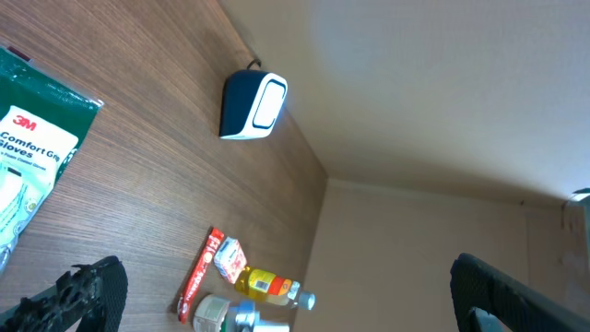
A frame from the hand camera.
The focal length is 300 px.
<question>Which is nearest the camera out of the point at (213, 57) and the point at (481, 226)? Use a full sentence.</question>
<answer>Of the point at (213, 57) and the point at (481, 226), the one in front from the camera's view is the point at (213, 57).</answer>
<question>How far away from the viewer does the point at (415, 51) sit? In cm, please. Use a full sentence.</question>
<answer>The distance between the lens and the point at (415, 51) is 45.8 cm.</answer>
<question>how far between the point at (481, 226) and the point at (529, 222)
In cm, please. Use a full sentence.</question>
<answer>The distance of the point at (481, 226) from the point at (529, 222) is about 12.6 cm.</answer>
